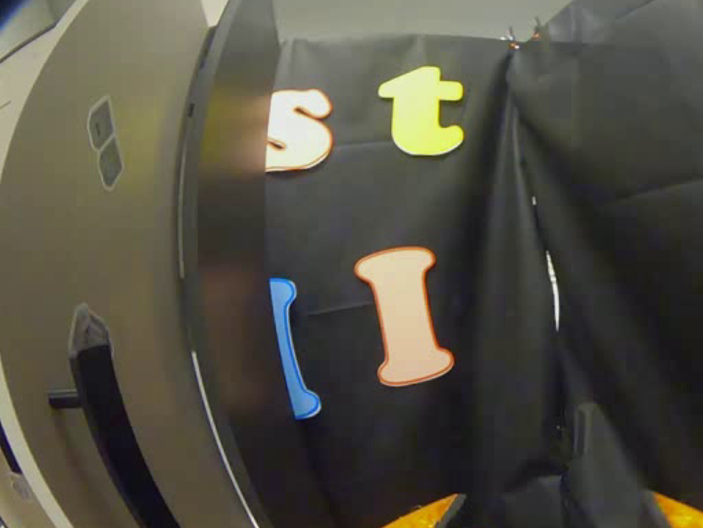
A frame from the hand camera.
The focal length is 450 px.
Operator: Can you tell how far the spot at pixel (332, 88) is from the camera?
Robot: 37.7 in
Operator: what is distance of the spot at pixel (451, 492) to the camera
Robot: 34.1 in
Operator: Looking at this photo, would you say the spot at pixel (247, 268) is nearer to the camera than the spot at pixel (401, 348)? Reply YES or NO.
Robot: YES
Operator: What distance is the spot at pixel (251, 425) from the camera at?
Robot: 17.4 in
Operator: What's the camera depth reading for the spot at pixel (689, 94)?
Robot: 16.6 in
